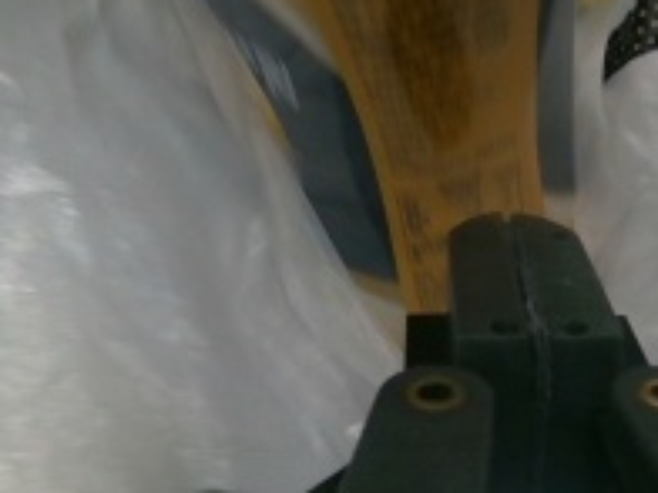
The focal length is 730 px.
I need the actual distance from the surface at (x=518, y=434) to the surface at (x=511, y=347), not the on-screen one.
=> 1.0cm or so.
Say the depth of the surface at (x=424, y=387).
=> The camera is 7.3cm from the surface at (x=424, y=387).
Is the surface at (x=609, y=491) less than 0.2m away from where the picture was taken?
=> yep
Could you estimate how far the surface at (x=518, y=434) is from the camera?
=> Looks like 7.8cm.
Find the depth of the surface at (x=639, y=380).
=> Close to 7.0cm.
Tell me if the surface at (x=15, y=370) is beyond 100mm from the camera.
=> yep
